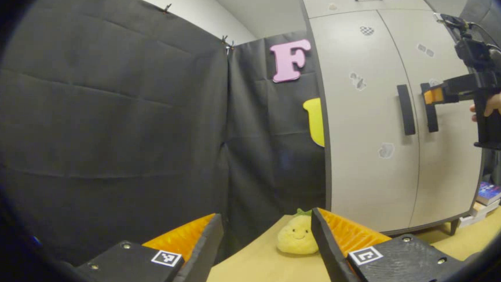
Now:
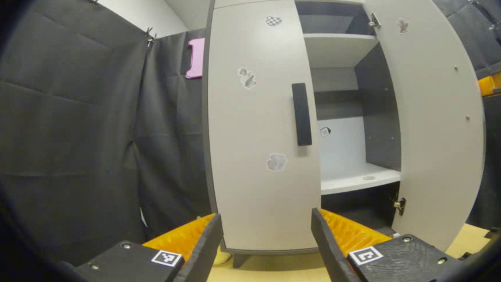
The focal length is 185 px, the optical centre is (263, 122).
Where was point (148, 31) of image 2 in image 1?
[224, 39]
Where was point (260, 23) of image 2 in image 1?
[356, 32]
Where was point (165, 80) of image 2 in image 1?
[252, 84]
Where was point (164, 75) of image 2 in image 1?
[251, 80]
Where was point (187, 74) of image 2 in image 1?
[275, 78]
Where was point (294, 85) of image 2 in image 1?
[399, 87]
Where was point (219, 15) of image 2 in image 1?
[317, 24]
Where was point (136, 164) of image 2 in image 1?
[227, 163]
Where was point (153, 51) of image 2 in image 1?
[235, 58]
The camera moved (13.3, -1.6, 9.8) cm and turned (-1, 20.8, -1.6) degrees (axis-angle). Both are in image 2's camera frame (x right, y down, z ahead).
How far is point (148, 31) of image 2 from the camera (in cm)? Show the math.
Same point in image 1: (224, 39)
Lens distortion: too large to triangulate
Depth by eye ≈ 113.5 cm
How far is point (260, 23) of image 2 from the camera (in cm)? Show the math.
Same point in image 1: (356, 32)
Lens distortion: too large to triangulate
Depth by eye ≈ 46.4 cm
